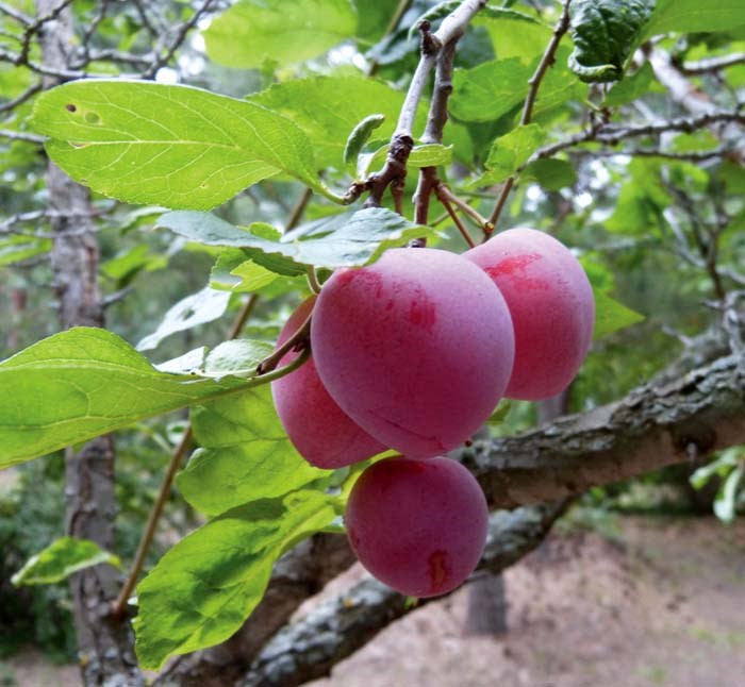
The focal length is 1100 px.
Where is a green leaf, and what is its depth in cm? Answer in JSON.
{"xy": [168, 141], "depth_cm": 25.2}
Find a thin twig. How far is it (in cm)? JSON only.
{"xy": [454, 218], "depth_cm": 28.4}
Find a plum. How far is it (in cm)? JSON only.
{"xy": [413, 348], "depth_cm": 23.8}
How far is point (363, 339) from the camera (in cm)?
23.9
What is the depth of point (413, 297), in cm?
23.8
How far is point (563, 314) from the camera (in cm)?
27.1
